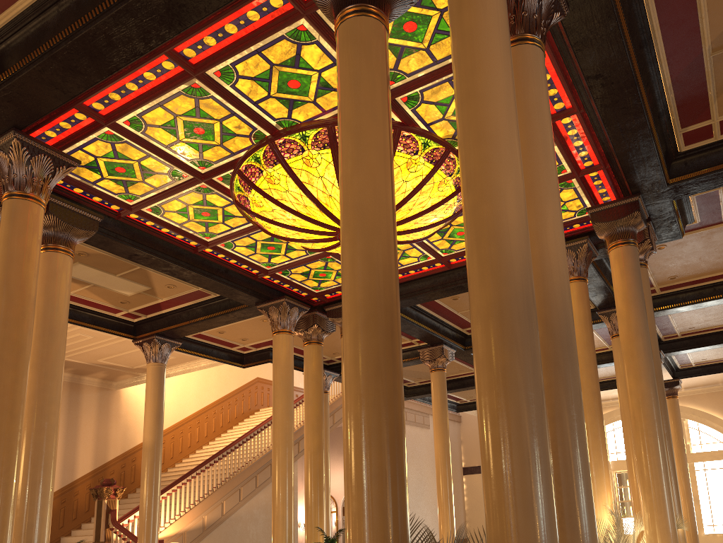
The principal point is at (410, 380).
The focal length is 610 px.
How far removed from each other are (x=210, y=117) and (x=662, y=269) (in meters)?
8.02

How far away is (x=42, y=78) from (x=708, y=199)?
7.93m

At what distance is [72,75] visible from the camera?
5.11 metres

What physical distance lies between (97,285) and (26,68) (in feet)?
18.0

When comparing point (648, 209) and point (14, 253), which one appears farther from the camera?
point (648, 209)

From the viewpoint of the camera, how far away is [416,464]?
76.0ft

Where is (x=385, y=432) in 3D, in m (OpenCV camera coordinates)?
(-0.13, 0.28, 3.38)

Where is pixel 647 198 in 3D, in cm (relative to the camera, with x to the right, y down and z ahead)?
(296, -229, 771)

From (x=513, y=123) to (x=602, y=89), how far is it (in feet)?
9.37

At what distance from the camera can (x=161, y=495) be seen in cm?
1299

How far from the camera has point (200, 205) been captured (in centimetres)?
778

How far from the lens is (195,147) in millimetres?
6622

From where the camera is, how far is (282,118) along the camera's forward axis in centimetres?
624

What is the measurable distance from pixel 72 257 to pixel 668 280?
31.8 ft

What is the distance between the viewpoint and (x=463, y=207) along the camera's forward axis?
3395 mm

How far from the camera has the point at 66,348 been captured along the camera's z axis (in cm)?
1363

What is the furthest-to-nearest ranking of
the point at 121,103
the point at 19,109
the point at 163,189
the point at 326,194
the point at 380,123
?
the point at 163,189 > the point at 326,194 > the point at 121,103 > the point at 19,109 > the point at 380,123

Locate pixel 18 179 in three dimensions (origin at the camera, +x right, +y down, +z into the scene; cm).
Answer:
(-377, -192, 586)

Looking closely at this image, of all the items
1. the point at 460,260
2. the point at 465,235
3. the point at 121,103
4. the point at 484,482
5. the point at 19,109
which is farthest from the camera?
the point at 460,260

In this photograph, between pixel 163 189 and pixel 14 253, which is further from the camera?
pixel 163 189

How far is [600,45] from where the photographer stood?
5137 mm

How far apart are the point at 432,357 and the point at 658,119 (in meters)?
7.66

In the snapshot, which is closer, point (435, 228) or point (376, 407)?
point (376, 407)
